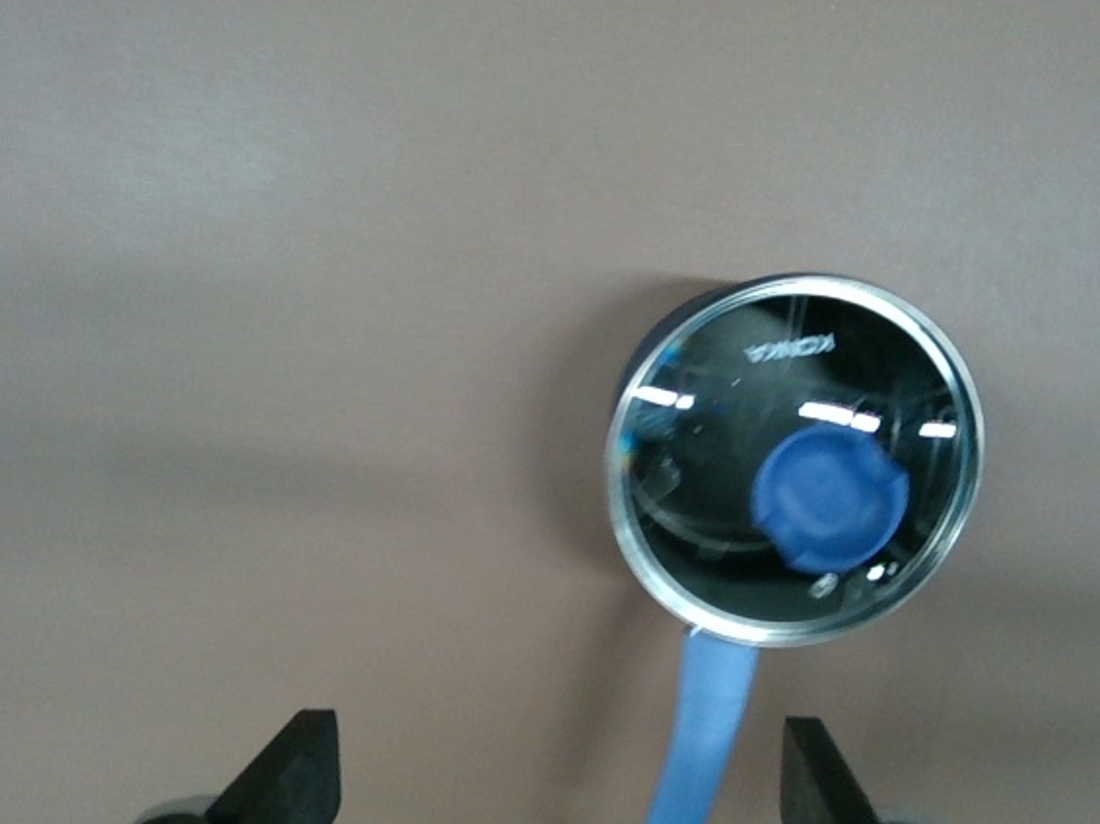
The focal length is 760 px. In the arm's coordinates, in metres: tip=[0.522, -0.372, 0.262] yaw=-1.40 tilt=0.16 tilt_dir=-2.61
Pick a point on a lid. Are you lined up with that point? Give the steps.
Lid: pixel (700, 418)
Going straight down, the gripper lands at: (563, 474)
Offset right in the picture ≈ 0.070 m
Offset up in the picture ≈ 0.037 m
Picture right, in the arm's axes = (cos(yaw), sin(yaw)) = (cos(-1.40), sin(-1.40)) = (0.170, -0.985)
Picture up, in the arm's axes = (-sin(yaw), cos(yaw)) = (0.985, 0.170)
Move = offset right · picture right + offset up · picture up = 0.070 · (0.170, -0.985) + 0.037 · (0.985, 0.170) = (0.048, -0.063) m
New position = tip + move = (0.522, -0.372) + (0.048, -0.063) = (0.570, -0.435) m
Length of the move = √(0.048² + (-0.063)²) = 0.079 m
Lined up (within 0.02 m)? 0.079 ≥ 0.02, so no
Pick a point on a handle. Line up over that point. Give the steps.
Handle: pixel (688, 788)
Going straight down, the gripper lands at: (563, 474)
Offset right in the picture ≈ 0.059 m
Offset up in the picture ≈ -0.142 m
Picture right, in the arm's axes = (cos(yaw), sin(yaw)) = (cos(-1.40), sin(-1.40)) = (0.170, -0.985)
Picture up, in the arm's axes = (-sin(yaw), cos(yaw)) = (0.985, 0.170)
Move = offset right · picture right + offset up · picture up = 0.059 · (0.170, -0.985) + (-0.142) · (0.985, 0.170) = (-0.130, -0.082) m
New position = tip + move = (0.522, -0.372) + (-0.130, -0.082) = (0.392, -0.454) m
Length of the move = √((-0.130)² + (-0.082)²) = 0.154 m
Lined up already (within 0.02 m)? 0.154 ≥ 0.02, so no
